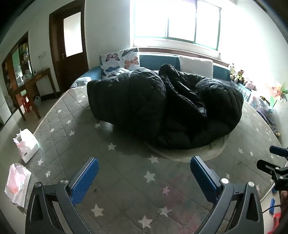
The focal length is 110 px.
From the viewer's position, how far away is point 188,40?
1.947 m

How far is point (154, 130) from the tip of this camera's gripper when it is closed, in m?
0.131

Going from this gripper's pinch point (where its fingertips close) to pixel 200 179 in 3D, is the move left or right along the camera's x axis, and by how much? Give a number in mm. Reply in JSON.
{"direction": "right", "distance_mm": 52}

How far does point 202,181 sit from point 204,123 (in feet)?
0.793

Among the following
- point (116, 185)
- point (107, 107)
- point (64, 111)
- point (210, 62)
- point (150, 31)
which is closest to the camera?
point (116, 185)

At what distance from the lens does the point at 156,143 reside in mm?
259

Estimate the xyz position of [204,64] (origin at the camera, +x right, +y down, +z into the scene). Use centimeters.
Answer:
(100.4, -101.1, 145.6)

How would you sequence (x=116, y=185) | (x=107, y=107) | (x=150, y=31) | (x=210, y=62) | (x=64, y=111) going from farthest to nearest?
(x=150, y=31) → (x=210, y=62) → (x=64, y=111) → (x=107, y=107) → (x=116, y=185)

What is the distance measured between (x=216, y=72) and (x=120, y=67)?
1.719 m

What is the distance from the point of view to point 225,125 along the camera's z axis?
0.912 ft

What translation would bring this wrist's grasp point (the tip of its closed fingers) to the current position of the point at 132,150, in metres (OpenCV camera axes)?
(-0.032, 0.033, 0.152)

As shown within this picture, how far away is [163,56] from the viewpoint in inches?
59.09

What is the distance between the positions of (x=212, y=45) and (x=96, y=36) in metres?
2.777

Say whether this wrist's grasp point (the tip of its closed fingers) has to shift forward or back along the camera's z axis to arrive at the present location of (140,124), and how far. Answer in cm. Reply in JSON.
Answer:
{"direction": "forward", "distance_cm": 12.7}

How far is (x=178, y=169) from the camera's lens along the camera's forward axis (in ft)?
0.796

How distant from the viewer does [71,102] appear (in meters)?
0.466

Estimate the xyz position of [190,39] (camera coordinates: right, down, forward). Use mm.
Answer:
(1106, -2050, 1936)

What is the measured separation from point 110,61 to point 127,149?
1.591 m

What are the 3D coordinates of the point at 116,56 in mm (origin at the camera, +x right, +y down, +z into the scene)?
(-420, -1015, 1401)

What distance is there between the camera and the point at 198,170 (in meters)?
0.090

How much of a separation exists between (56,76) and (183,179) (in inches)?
106.26

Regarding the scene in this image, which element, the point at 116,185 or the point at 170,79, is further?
the point at 170,79

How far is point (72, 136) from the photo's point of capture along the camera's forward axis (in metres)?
0.311

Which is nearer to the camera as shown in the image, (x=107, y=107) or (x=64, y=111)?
(x=107, y=107)

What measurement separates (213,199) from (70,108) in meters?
0.552

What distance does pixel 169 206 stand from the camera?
0.177 meters

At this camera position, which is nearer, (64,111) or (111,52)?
(64,111)
